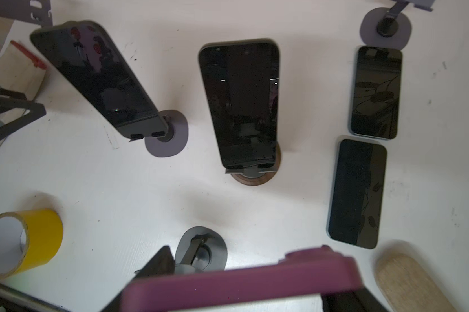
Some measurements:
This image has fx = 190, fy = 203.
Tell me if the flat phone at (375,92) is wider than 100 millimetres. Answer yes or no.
No.
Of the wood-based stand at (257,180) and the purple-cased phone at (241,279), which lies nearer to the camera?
purple-cased phone
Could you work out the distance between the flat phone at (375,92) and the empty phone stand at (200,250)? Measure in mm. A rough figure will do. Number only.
370
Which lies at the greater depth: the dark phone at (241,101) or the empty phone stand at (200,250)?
empty phone stand
